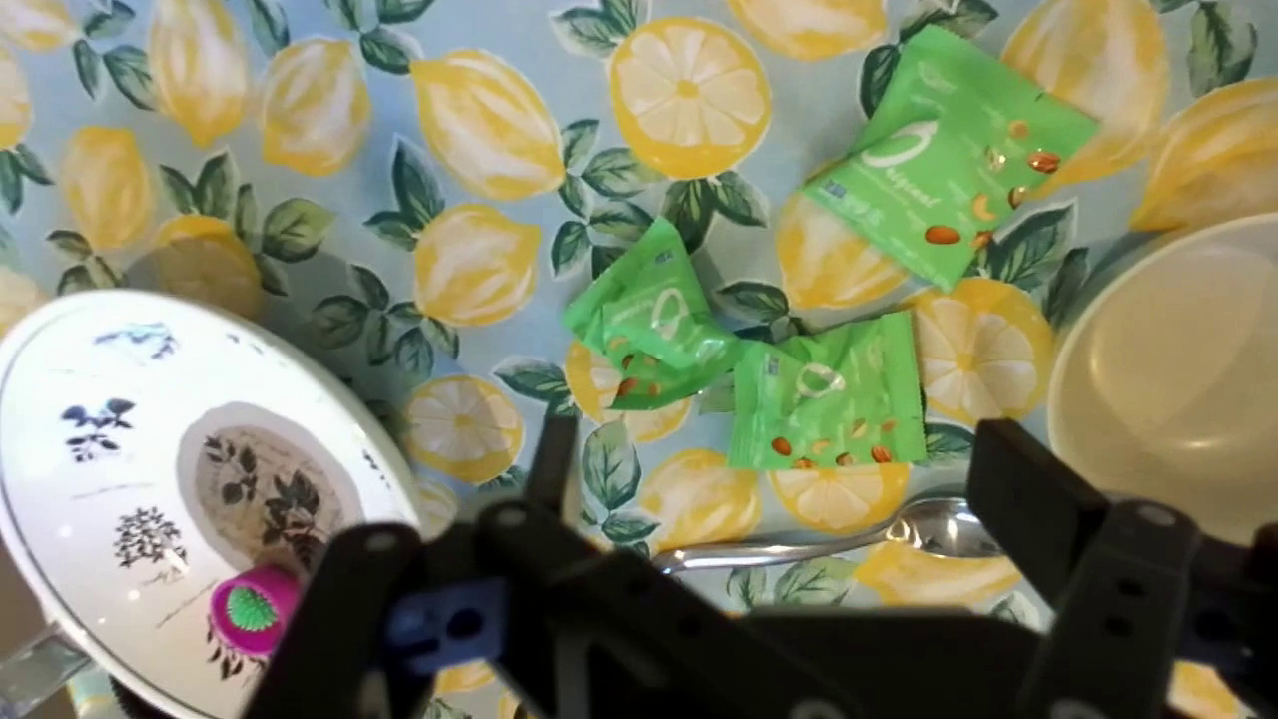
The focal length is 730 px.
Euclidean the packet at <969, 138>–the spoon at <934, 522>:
20 cm
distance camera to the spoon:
39 cm
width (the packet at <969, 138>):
7 cm
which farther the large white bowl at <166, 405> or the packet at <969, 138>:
the large white bowl
